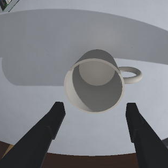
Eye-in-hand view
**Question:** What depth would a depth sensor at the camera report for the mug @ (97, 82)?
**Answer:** Somewhere near 24.3 cm.

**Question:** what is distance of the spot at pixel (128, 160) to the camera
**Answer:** It's 146.8 cm away.

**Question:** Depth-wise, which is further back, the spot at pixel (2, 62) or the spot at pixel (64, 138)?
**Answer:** The spot at pixel (64, 138).

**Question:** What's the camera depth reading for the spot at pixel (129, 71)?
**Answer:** Maybe 19.4 cm.

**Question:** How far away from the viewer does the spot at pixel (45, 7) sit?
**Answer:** It's 19.8 cm away.

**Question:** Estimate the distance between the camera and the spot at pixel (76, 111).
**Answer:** Close to 28.9 cm.

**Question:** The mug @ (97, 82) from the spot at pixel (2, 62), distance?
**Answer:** Roughly 26.6 cm.

